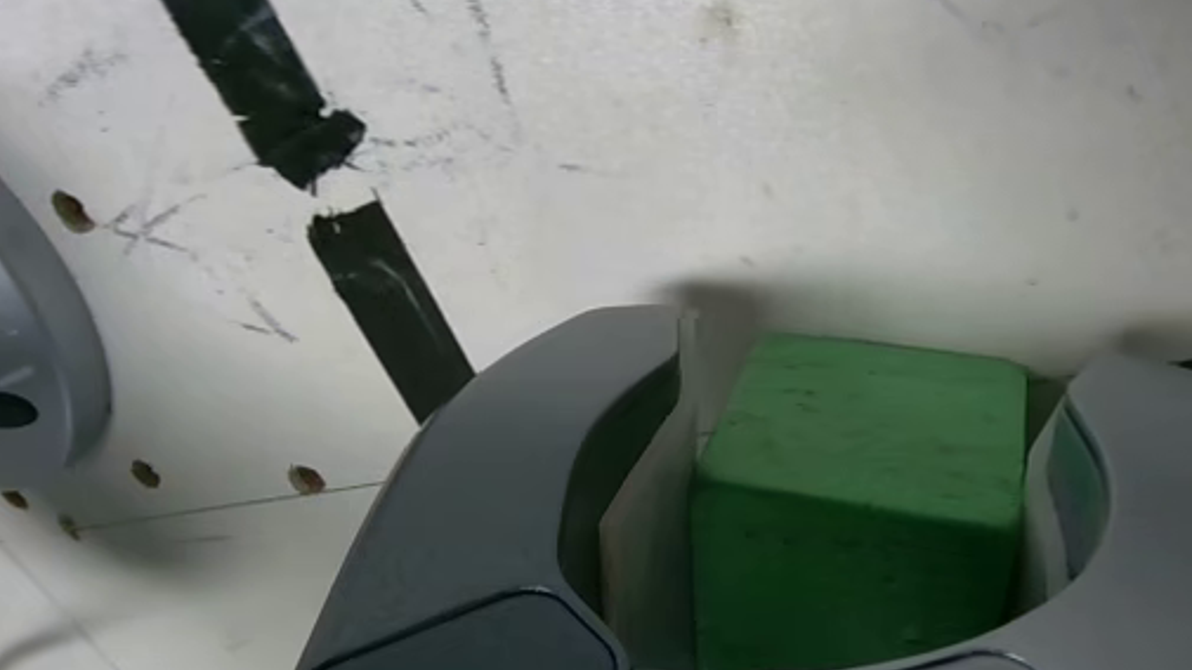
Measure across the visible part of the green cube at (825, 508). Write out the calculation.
Physical size ≈ 3.8 cm
Endpoints: (692, 504), (1022, 514)
Size in pixels = sqrt((1022 - 692)^2 + (514 - 504)^2) = 330 px
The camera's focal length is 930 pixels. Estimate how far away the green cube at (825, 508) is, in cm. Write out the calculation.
Distance from the camera = focal length * physical size / size in pixels = 930 * 3.8 / 330 = 10.7 cm
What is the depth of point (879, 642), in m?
0.113
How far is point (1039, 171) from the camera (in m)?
0.116
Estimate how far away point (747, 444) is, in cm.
11.5
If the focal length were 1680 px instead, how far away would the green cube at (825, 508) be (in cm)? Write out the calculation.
Distance from the camera = focal length * physical size / size in pixels = 1680 * 3.8 / 330 = 19.3 cm
